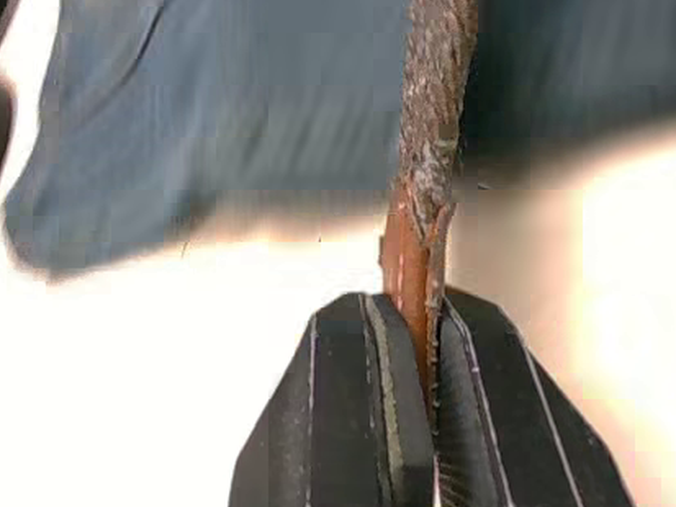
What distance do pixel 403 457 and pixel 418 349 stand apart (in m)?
0.019

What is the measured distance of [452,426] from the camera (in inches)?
2.77

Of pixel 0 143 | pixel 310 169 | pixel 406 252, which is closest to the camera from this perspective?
pixel 406 252

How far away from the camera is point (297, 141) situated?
16.1 cm

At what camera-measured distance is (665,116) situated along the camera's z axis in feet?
0.317

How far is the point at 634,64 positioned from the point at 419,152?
3.9 cm

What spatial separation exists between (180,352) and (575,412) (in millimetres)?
144

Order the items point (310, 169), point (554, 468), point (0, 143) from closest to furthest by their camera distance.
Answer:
point (554, 468), point (310, 169), point (0, 143)

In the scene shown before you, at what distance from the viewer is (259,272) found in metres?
0.170

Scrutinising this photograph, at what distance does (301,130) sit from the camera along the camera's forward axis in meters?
0.159

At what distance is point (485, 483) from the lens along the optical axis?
6.1 cm

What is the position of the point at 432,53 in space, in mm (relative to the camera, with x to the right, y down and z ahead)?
(14, -30, 96)

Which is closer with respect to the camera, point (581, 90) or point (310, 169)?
point (581, 90)

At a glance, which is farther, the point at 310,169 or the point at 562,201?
the point at 310,169

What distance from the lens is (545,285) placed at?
105 mm

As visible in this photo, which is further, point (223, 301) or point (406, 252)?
point (223, 301)

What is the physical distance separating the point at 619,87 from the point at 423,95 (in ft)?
0.109

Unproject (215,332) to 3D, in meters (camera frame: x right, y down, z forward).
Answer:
(-0.034, 0.022, 0.180)

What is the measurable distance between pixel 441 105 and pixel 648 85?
0.035 meters

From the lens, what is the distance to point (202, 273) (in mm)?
189

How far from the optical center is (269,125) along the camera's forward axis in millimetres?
168

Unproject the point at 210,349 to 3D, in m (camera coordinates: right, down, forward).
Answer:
(-0.035, 0.027, 0.180)
